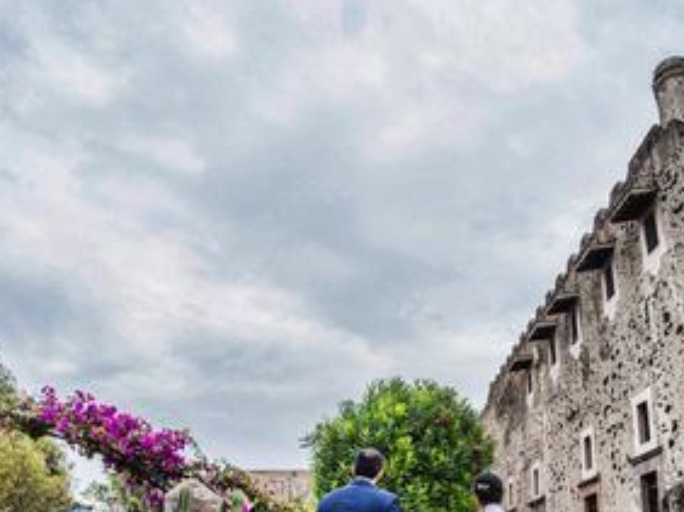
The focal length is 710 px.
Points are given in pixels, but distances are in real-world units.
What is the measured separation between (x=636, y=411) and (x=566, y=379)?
159 inches

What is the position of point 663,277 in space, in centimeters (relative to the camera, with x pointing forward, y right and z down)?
(1223, 588, 40)

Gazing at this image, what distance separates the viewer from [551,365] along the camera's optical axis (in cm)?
1785

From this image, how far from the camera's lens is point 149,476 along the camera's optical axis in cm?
821

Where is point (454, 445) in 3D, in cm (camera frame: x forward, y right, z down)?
(1941, 327, 543)

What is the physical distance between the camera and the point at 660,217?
12.6 m

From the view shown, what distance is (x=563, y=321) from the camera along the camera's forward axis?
17.3 metres

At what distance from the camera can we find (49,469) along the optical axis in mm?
29391

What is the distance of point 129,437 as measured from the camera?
319 inches

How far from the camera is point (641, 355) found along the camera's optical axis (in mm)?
12663

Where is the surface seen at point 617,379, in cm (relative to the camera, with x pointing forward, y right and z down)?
(1360, 566, 253)

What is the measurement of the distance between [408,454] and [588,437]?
5.47m

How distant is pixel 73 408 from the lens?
329 inches

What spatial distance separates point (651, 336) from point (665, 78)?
17.1 feet

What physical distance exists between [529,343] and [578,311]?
3.32 meters

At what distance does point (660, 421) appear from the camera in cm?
1147

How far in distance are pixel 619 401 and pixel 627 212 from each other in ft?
12.4

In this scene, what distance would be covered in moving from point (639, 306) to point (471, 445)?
823 centimetres
